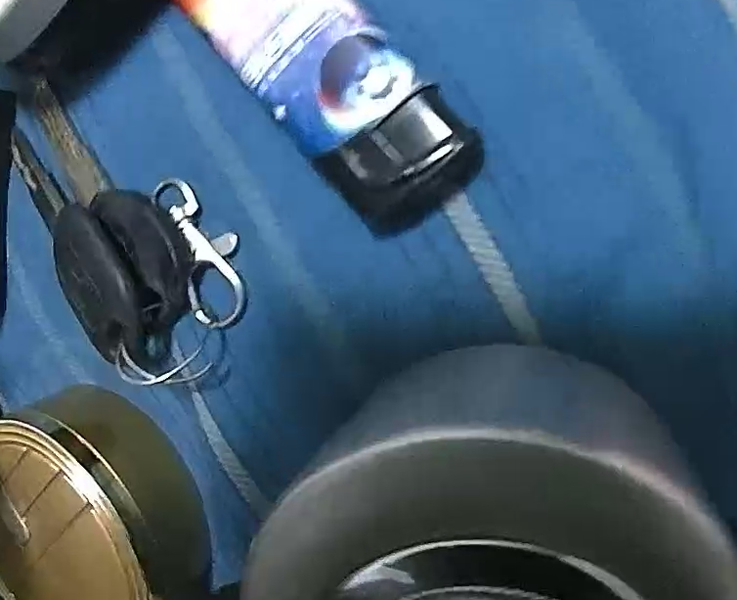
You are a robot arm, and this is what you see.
What's the front-to-back distance from the spot at [616, 530] to the spot at [539, 98], relative to the camera?
1: 0.039 meters 2: 0.070 meters
Answer: 1
Tell me how far it is between the spot at [616, 530] and the spot at [563, 513].
Answer: 0.007 meters
please estimate depth for the spot at [701, 597]
1: 0.060 meters 2: 0.041 meters
Answer: 1
What's nearer the camera in this picture, the spot at [610, 214] or the spot at [223, 396]?
1: the spot at [610, 214] 2: the spot at [223, 396]
Answer: 1
Let me know the depth of the spot at [563, 513].
1: 0.064 meters 2: 0.036 meters
Answer: 1
